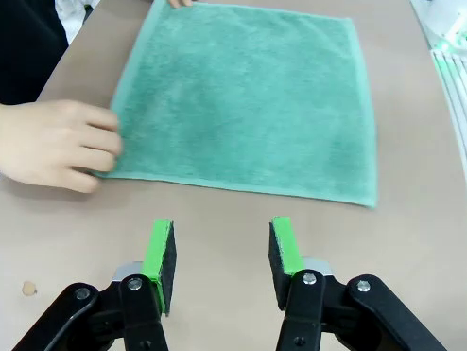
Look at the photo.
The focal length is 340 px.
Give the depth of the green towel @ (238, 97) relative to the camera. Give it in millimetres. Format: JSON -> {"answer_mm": 438}
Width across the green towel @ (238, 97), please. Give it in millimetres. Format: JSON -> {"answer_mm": 344}
